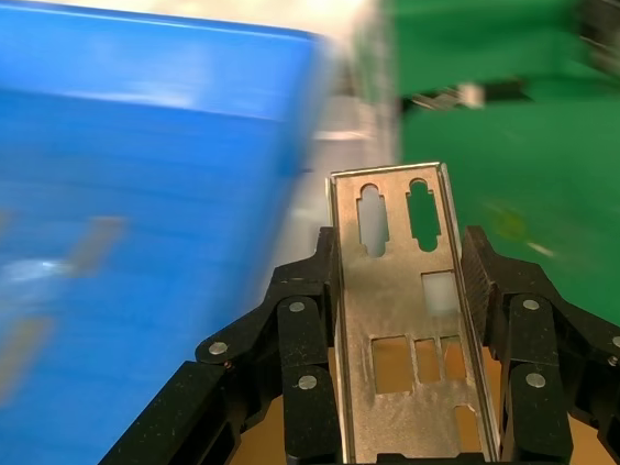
So how far away from us is the spot at pixel [191, 58] in this picture in mm? Just the number.

367

What's the distance between the plate @ [408, 324] and the spot at pixel [266, 80] in mm? Just the number. If it isn't there, say "None".

268

How much farther into the scene does the spot at pixel [3, 53] lie than the spot at pixel [180, 239] in mm? Just the number.

104

